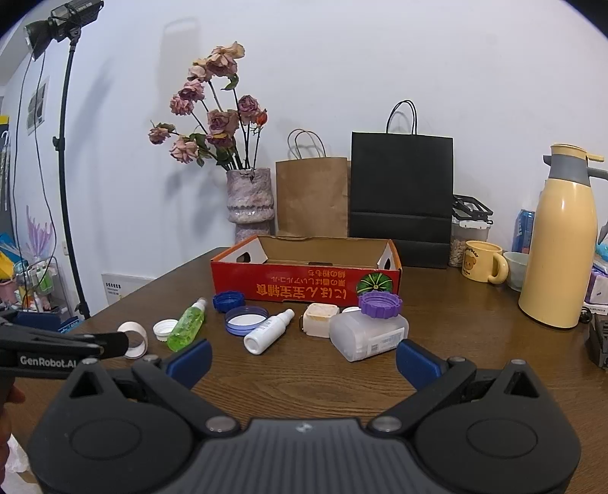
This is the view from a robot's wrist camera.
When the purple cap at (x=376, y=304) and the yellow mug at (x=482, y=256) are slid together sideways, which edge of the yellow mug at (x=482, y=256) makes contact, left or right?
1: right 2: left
2
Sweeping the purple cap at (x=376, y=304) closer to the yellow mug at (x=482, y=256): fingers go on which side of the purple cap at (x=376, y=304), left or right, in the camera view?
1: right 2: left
2
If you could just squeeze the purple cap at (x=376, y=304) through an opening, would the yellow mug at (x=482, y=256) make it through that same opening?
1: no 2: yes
1
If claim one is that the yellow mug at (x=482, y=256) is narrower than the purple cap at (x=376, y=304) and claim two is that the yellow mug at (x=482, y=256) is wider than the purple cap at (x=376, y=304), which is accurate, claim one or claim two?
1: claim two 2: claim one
1
